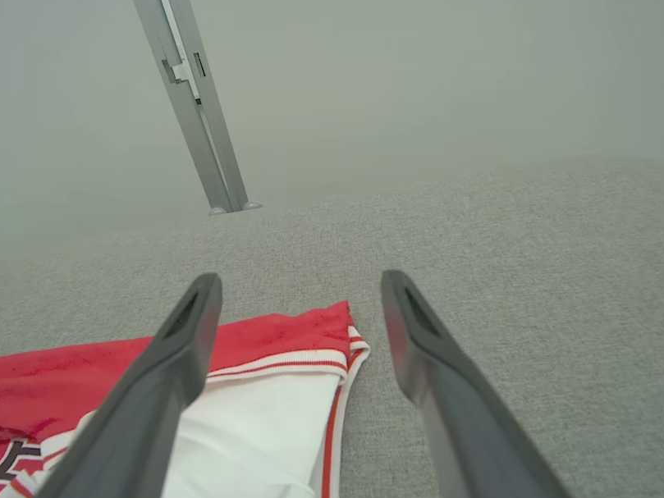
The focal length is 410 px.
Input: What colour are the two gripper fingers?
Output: The gripper fingers are grey.
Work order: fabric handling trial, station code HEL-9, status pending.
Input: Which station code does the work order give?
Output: HEL-9
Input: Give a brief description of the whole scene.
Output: Two gripper fingers reach in from the bottom of the view over a speckled grey surface. A red and white piece of fabric with striped trim lies at the lower left. Behind it, a slanted metal post stands against a plain, pale grey-green background.
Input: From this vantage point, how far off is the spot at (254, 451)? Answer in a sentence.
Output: Its depth is about 6.8 in.
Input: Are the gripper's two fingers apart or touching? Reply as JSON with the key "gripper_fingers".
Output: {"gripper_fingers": "apart"}
